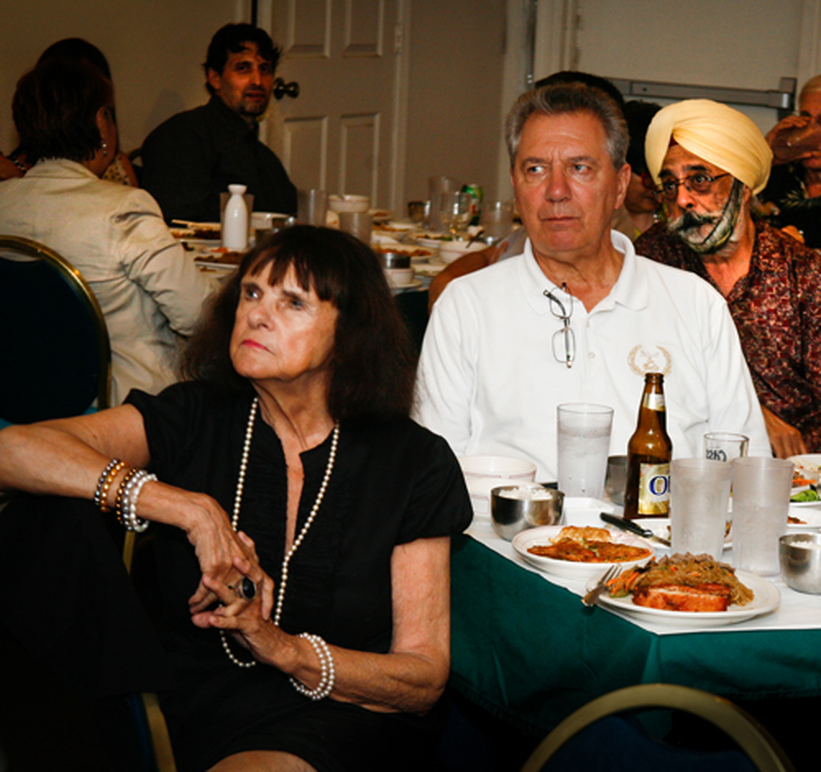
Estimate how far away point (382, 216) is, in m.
5.520
